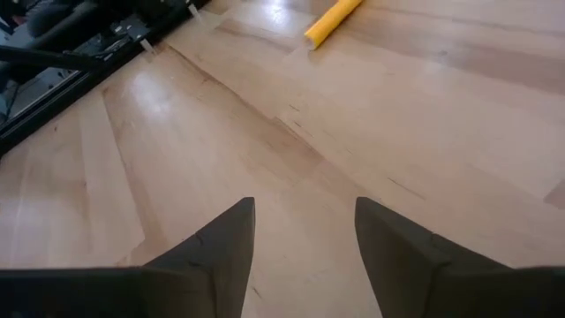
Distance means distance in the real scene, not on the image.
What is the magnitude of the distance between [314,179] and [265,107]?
102 mm

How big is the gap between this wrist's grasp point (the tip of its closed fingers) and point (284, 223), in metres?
0.077

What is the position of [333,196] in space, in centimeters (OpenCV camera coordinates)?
(3.3, 2.2, 18.0)

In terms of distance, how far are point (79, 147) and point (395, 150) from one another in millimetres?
391

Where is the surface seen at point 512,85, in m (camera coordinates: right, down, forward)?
(0.144, -0.047, 0.176)

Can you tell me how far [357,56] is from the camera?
0.255 meters

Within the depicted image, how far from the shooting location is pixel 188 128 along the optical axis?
0.296 m

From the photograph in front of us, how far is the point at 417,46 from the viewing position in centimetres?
23.2

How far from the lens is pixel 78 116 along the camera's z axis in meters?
0.452

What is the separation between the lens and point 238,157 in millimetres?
237

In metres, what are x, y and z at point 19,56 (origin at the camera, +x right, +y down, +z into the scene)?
(-0.407, -0.163, 0.446)

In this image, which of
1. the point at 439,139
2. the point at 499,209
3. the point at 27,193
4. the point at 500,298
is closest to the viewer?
the point at 500,298

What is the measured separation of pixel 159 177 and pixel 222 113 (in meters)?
0.085

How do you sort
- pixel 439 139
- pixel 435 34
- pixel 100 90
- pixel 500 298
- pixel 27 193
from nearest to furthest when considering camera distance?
pixel 500 298
pixel 439 139
pixel 435 34
pixel 27 193
pixel 100 90

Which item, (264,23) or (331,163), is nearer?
(331,163)

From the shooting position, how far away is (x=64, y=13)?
73.0 cm

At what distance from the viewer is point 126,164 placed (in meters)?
0.302

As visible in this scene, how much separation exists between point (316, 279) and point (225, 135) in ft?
0.512

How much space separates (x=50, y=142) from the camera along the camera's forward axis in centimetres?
43.1

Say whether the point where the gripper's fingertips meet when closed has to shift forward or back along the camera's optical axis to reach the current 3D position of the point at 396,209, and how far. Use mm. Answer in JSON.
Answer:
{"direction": "forward", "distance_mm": 49}

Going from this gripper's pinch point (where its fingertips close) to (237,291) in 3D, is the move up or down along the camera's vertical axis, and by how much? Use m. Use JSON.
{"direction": "down", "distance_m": 0.017}

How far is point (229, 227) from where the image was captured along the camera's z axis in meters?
0.078

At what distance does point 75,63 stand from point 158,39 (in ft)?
0.466

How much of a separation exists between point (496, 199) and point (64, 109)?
611 mm

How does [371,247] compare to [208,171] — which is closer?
[371,247]

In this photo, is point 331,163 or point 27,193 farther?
point 27,193

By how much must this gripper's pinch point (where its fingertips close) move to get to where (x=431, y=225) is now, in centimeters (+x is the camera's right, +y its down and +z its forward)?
(6.6, 1.4, 3.7)
